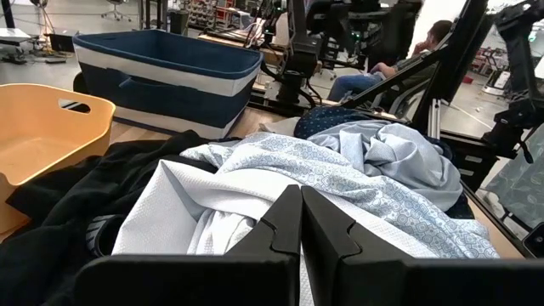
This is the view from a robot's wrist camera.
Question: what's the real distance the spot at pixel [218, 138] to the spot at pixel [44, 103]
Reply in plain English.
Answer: The distance is about 0.261 metres.

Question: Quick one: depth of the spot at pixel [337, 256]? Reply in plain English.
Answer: Close to 0.061 metres.

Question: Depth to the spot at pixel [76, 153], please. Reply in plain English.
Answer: The depth is 0.315 metres.

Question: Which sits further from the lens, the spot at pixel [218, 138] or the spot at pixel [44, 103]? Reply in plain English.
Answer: That's the spot at pixel [218, 138].

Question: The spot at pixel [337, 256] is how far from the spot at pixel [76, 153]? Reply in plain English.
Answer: It comes to 0.352 metres.

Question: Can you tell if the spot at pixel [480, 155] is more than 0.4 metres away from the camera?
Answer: yep

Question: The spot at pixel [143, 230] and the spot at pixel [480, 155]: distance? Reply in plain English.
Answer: 0.977 metres

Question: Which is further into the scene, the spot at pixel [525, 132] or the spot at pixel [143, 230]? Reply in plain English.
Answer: The more distant is the spot at pixel [525, 132].

